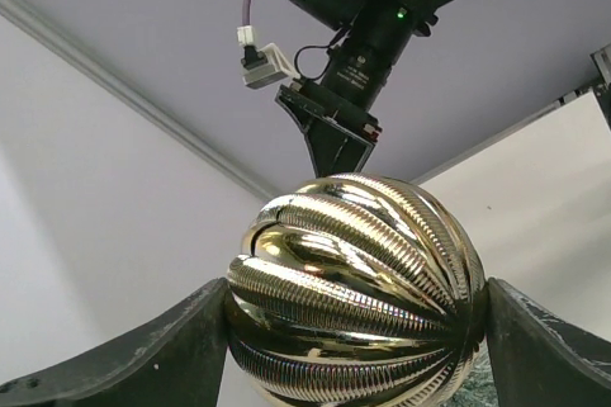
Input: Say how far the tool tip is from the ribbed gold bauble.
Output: 1.1 inches
